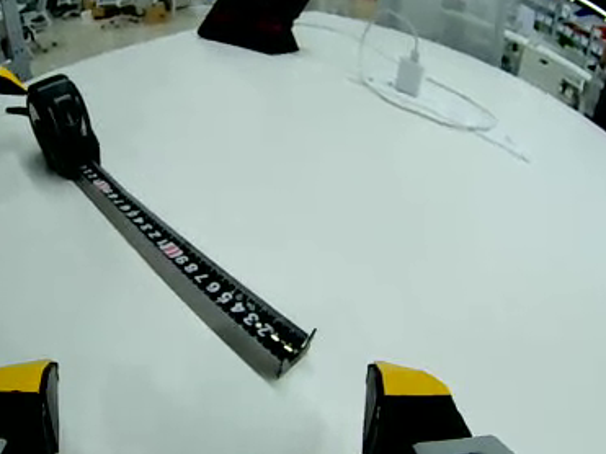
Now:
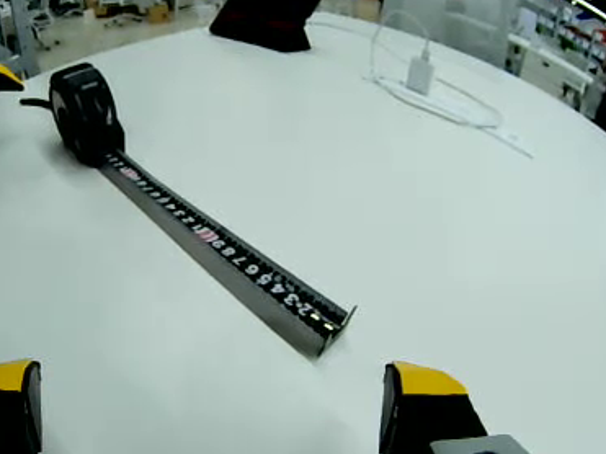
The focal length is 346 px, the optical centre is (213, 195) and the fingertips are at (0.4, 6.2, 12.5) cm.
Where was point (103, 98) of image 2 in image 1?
[76, 111]
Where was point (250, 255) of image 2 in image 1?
[212, 272]
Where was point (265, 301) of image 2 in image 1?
[224, 320]
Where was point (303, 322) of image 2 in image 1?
[260, 344]
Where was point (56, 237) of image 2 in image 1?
[31, 250]
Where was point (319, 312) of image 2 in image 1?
[279, 334]
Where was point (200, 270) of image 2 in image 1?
[164, 286]
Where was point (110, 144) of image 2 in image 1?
[85, 156]
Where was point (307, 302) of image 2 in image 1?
[267, 323]
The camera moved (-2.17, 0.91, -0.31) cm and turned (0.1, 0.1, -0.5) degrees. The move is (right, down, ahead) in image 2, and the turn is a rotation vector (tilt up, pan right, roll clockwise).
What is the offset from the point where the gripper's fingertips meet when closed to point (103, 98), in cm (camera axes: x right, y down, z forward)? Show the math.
Match in image 1: (76, 111)
Lens distortion: too large to triangulate
Depth ≈ 28.1 cm
Right of the camera ≈ -9.5 cm
Down from the camera ≈ -8.3 cm
From the fingertips = (right, down, depth) - fingertips = (-9.5, -8.3, 28.1) - (0.4, 6.2, 12.5) = (-9.9, -14.5, 15.6) cm
If I closed now, would that point be between the fingertips? no
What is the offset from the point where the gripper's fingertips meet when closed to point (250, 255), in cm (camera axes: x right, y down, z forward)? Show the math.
Match in image 1: (212, 272)
Lens distortion: small
Without the rotation = (212, 272) rotated by (-0.1, -0.1, 0.5) degrees = (211, 273)
Parallax in x = 211 - 250 = -39 px
Pixels from centre = 211 - 213 = -2 px
Depth = (focal length × move right - pixels from centre × move ahead) / parallax = (346 × (-2.17) - (-2) × (-0.31)) / (-39) = (-750.82 - 0.62) / (-39) = -751.44 / (-39) = 19.3 cm
Right of the camera = (x - centre x) × depth / focal length = (250 - 213) × 19.3 / 346 = 2.1 cm
Down from the camera = (y - centre y) × depth / focal length = (255 - 195) × 19.3 / 346 = 3.3 cm
From the fingertips = (right, down, depth) - fingertips = (2.1, 3.3, 19.3) - (0.4, 6.2, 12.5) = (1.7, -2.9, 6.8) cm
If I closed now, would that point be between the fingertips? no
